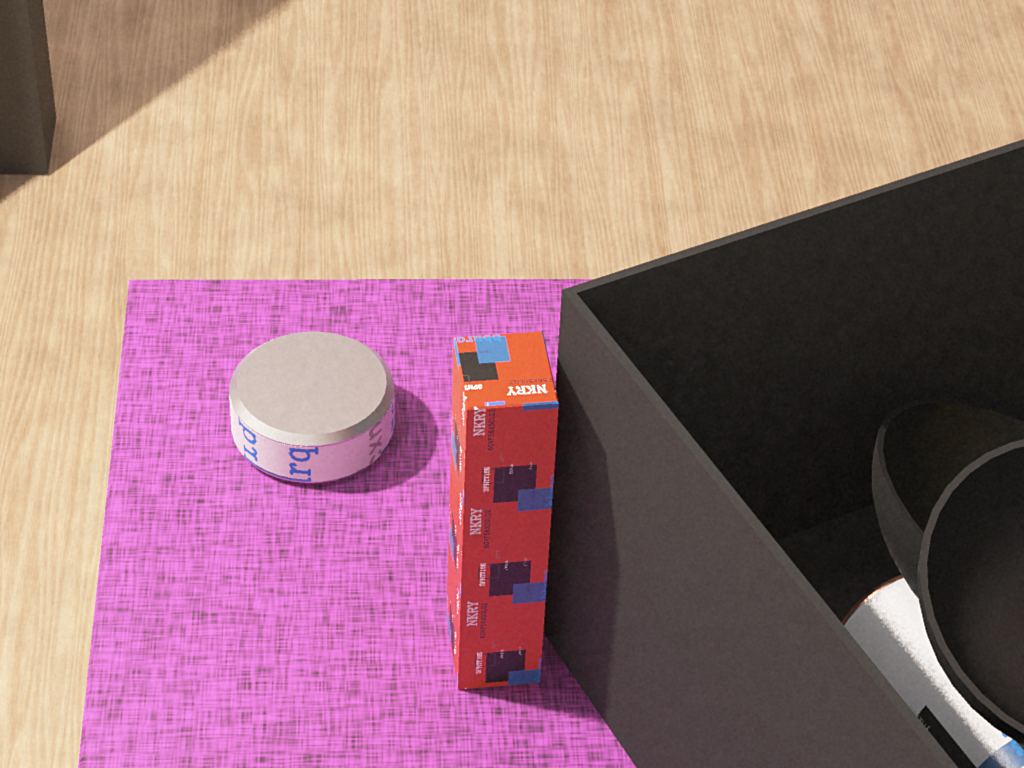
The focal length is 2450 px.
Could you check if the can at (312, 407) is closer to the camera than 70 cm? Answer yes or no.
=> no
Is it more than 500 cm from the camera to point (510, 181)? Answer yes or no.
=> no
Find the depth of the box at (500, 506).
=> 108 cm
Depth check: is point (305, 401) in front of point (450, 239) from the camera's point of view? Answer yes or no.
=> yes
Is point (482, 439) set back farther from the camera than point (222, 357)? Answer yes or no.
=> no
Estimate the distance from the camera to point (776, 347).
=> 114 cm
From where this photo was taken, how far away is point (505, 607)?
=> 113 cm
